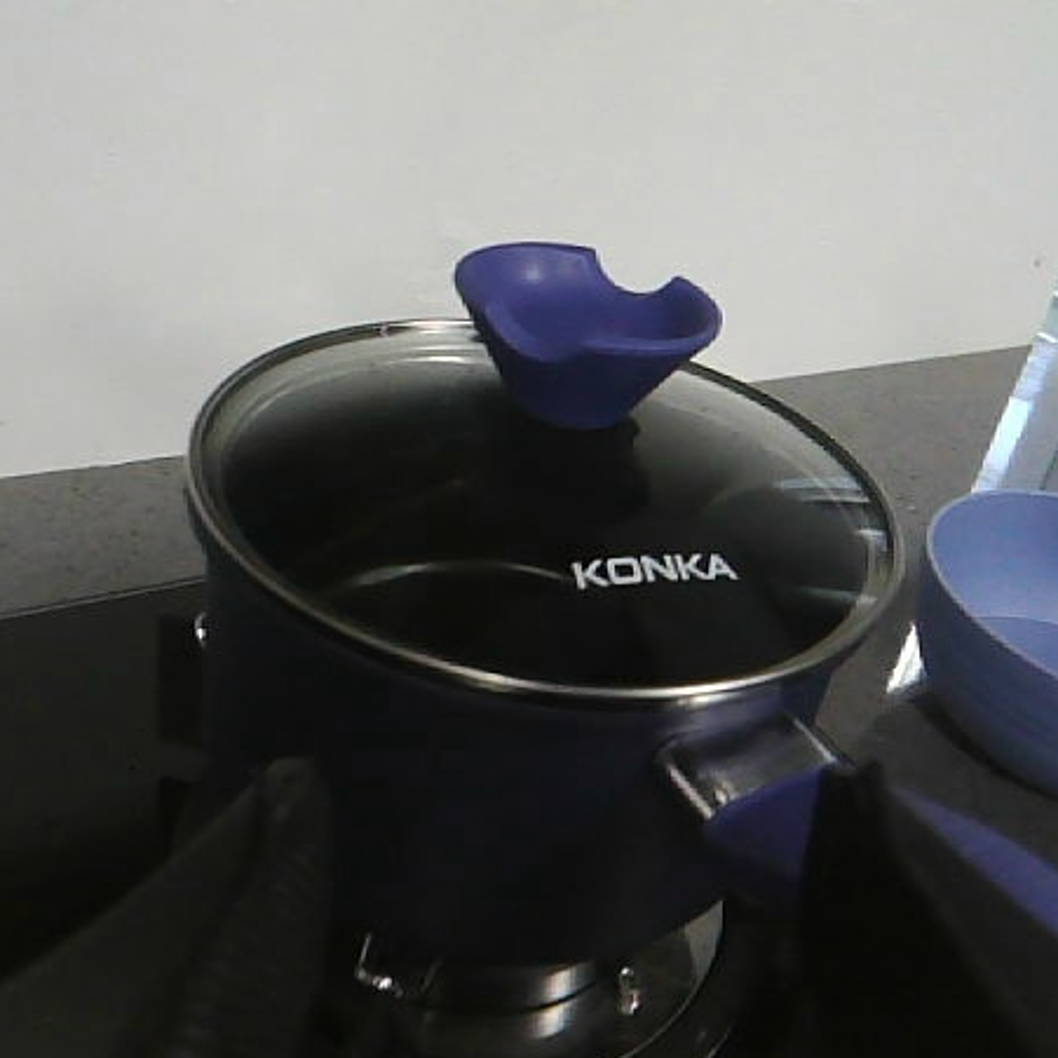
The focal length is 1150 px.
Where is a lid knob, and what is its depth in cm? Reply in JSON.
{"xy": [580, 346], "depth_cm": 23.8}
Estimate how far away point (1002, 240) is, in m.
0.768
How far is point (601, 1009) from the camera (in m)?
0.307
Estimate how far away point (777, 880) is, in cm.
21.3
